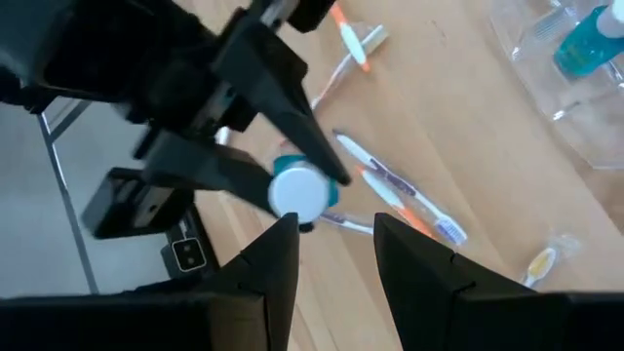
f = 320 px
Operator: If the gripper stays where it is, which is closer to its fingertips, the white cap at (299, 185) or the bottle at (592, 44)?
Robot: white cap
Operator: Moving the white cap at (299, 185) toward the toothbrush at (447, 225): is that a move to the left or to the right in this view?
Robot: right
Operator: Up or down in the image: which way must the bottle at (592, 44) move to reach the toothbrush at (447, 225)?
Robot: down
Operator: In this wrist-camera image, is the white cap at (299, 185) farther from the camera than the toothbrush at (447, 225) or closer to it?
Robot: closer
